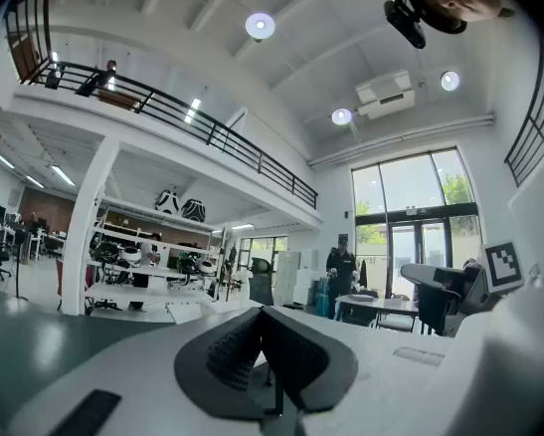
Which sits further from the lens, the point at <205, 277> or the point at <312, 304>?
The point at <312, 304> sits farther back.
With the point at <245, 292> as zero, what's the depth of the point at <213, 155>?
Just about 1.28 m.
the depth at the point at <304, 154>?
Its depth is about 5.02 m.
